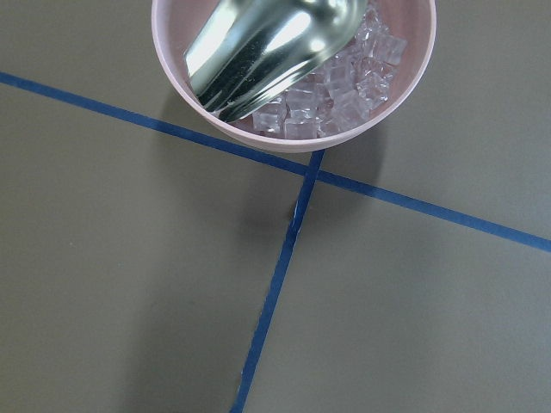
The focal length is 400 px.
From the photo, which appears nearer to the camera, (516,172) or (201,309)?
(201,309)

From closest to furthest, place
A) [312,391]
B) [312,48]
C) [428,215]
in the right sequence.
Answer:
[312,48] < [312,391] < [428,215]

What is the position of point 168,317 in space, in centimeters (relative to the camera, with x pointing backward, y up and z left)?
(-33.4, -9.5, 9.1)

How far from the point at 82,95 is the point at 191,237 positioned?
0.561 feet

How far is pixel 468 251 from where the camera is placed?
1.134 feet

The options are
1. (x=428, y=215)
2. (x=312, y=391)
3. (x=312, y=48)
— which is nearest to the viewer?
(x=312, y=48)

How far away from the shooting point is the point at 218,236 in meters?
0.35

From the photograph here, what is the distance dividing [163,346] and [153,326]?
1.8 centimetres

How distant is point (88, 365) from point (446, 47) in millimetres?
430

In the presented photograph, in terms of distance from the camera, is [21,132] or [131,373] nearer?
[131,373]

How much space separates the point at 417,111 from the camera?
1.213 feet

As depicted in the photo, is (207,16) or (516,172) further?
(516,172)

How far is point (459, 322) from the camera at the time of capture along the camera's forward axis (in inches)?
13.18

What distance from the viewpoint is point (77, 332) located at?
33.2 centimetres

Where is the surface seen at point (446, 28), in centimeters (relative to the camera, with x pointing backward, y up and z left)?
(-38.6, 17.2, -16.5)

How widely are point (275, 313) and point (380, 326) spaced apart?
8.9cm

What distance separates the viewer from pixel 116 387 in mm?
324

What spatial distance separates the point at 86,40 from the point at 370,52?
0.27 m

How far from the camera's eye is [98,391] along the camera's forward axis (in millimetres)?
323

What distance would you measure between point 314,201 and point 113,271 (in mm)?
184

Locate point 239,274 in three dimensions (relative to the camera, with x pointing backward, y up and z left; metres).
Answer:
(-0.341, -0.059, 0.032)

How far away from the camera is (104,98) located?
37.1 cm

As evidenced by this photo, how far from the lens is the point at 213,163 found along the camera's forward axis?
1.178 ft
